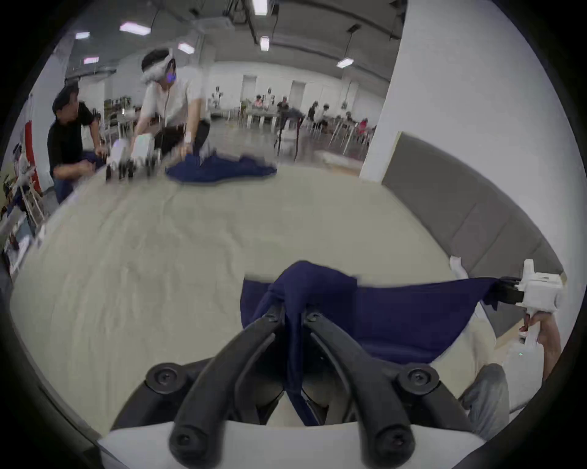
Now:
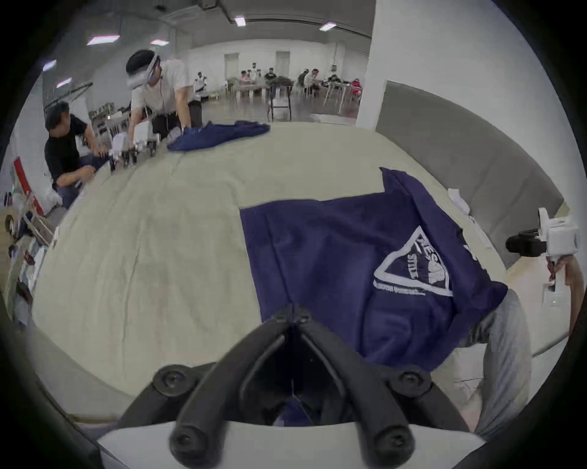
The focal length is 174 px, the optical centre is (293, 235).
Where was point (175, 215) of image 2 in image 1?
[160, 270]
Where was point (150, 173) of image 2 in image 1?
[143, 201]
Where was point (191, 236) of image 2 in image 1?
[176, 304]
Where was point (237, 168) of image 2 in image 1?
[234, 220]
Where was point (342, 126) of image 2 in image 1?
[348, 174]
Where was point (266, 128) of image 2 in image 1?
[272, 170]
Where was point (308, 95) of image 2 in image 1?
[316, 130]
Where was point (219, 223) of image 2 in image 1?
[209, 295]
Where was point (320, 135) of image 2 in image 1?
[326, 186]
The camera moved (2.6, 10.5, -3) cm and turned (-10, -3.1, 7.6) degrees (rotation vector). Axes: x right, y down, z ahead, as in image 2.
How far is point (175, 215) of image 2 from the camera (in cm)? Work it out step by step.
In image 1: (160, 270)
Lens distortion: too large to triangulate
Depth ≈ 35.7 cm
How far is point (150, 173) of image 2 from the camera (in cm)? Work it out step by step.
In image 1: (143, 201)
Lens distortion: too large to triangulate
Depth ≈ 48.4 cm
